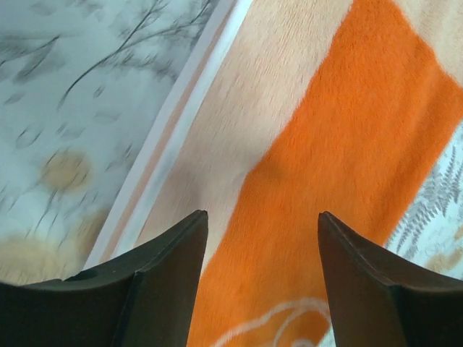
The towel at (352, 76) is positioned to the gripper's right.
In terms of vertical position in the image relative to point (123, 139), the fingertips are further down.
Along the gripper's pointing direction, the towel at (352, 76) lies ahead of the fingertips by 8.9 centimeters.
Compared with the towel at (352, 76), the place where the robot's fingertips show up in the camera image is lower.
